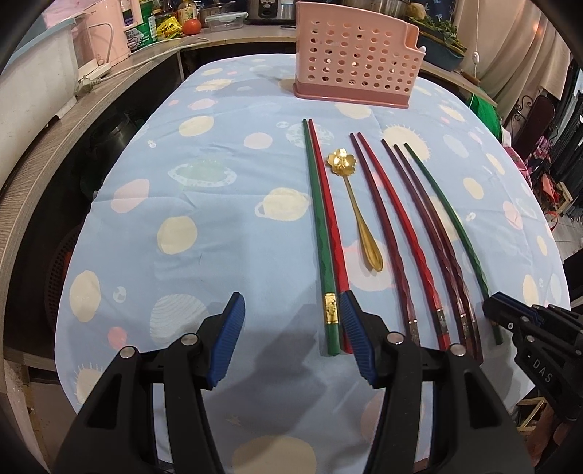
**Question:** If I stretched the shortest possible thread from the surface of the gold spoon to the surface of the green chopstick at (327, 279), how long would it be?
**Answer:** About 1.2 centimetres.

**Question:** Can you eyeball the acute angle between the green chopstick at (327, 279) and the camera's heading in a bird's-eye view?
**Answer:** About 6°.

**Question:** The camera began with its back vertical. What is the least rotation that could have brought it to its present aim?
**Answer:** About 61°.

